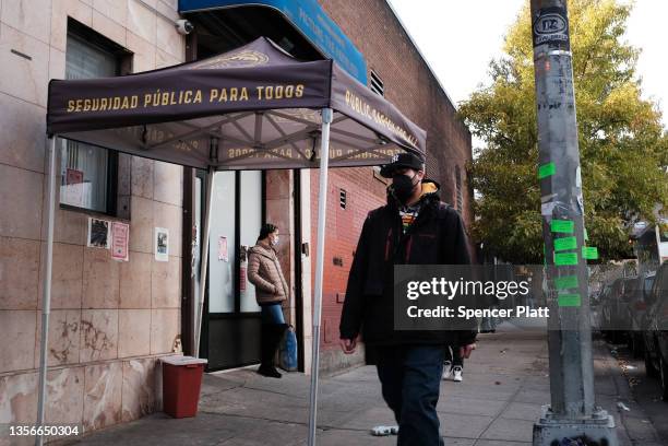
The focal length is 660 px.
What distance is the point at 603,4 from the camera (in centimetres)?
1870

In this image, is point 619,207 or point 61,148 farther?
point 619,207

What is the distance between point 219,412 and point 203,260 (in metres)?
1.57

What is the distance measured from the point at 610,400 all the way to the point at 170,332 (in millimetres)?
5601

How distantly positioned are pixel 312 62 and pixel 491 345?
13.6m

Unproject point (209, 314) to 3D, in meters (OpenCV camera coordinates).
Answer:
(-1.57, 1.15, 8.28)

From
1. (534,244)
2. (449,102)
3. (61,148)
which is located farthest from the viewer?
(449,102)

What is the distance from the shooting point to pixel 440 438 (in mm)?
3889

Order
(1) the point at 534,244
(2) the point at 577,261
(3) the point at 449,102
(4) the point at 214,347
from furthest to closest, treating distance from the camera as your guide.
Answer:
(3) the point at 449,102 → (1) the point at 534,244 → (4) the point at 214,347 → (2) the point at 577,261

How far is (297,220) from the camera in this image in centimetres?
985

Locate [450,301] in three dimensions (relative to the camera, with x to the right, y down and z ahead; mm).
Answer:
(761, 511, 4312)

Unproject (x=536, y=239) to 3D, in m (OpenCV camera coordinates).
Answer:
(5.61, 0.47, 18.23)

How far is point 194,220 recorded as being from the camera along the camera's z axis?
24.4ft

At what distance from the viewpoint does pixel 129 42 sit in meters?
6.52

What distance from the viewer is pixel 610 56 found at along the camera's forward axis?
62.1ft

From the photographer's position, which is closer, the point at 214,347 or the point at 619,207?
the point at 214,347

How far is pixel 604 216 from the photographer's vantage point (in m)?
18.6

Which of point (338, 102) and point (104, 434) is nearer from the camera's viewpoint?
point (338, 102)

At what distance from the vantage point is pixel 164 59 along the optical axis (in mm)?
7047

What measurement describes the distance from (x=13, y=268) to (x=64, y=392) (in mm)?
1131

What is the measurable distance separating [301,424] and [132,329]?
1.86 meters

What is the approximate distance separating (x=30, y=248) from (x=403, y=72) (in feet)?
41.1

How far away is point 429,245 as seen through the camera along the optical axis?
4109mm
